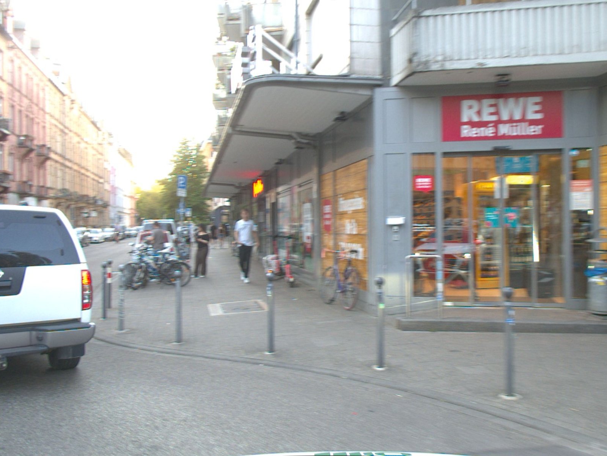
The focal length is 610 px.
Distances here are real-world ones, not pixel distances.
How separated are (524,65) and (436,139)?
1.65m

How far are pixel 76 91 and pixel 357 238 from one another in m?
74.4

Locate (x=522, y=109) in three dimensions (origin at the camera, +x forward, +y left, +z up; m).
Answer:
(9.11, -3.32, 1.71)

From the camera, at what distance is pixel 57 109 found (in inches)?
2604

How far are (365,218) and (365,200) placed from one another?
29 centimetres

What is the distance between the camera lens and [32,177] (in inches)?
2186

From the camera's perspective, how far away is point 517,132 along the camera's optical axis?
915cm

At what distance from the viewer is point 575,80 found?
29.4 ft

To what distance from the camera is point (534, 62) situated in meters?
8.39

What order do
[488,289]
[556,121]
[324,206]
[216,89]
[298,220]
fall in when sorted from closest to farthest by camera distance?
1. [556,121]
2. [488,289]
3. [324,206]
4. [298,220]
5. [216,89]

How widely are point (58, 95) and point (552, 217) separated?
213 feet

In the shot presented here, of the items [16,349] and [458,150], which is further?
[458,150]

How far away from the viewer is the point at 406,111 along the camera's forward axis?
956 cm

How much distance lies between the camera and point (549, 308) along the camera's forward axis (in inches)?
346

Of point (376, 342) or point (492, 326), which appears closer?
point (376, 342)

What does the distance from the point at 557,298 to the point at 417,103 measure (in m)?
3.74

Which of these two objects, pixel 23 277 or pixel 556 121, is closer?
pixel 23 277

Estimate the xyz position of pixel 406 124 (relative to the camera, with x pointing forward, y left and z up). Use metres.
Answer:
(9.54, -1.63, 1.55)

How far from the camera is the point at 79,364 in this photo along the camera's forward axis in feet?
22.4

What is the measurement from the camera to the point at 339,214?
12.4 m

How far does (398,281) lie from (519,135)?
2819mm

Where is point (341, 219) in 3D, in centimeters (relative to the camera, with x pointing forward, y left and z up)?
(1206, -75, 16)

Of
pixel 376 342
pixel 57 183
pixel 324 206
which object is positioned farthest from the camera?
pixel 57 183
